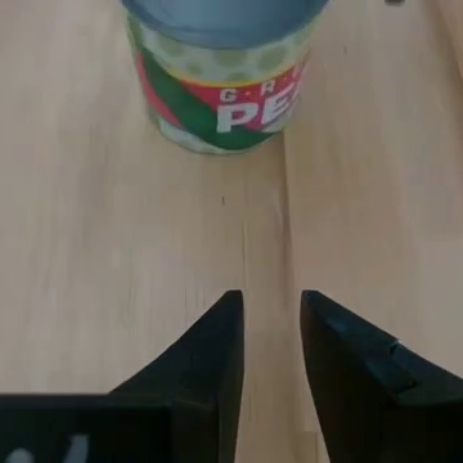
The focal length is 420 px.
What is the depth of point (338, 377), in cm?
7.9
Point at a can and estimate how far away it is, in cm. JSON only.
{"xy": [219, 49], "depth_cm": 11.0}
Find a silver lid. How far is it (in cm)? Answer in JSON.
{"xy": [207, 23], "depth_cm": 10.8}
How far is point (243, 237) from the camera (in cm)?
15.1
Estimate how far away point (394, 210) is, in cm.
15.8
